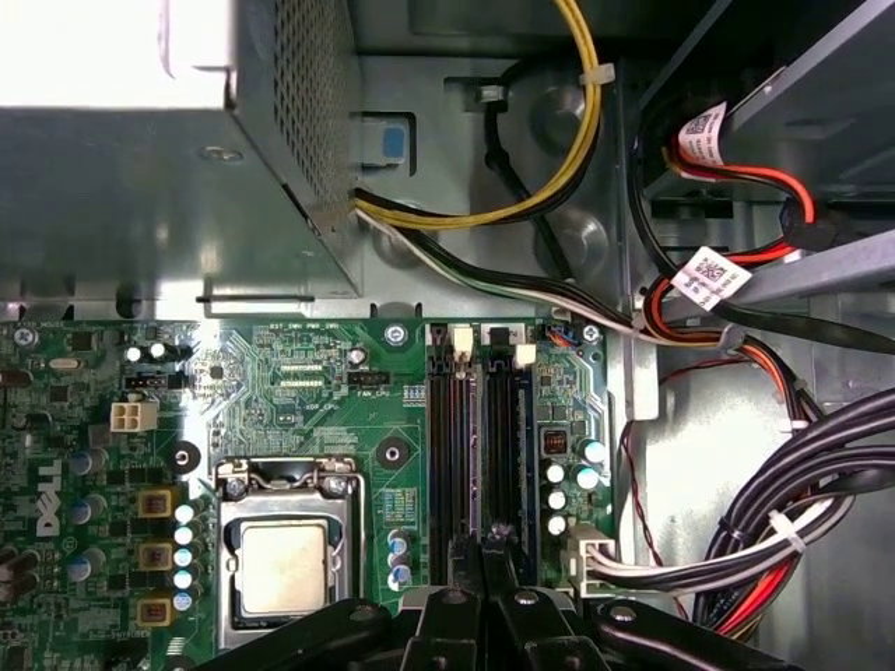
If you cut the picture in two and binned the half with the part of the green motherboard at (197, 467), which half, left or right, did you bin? Left.
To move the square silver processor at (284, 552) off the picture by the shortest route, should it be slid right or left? Left.
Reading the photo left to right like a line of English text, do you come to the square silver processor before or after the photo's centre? Before.
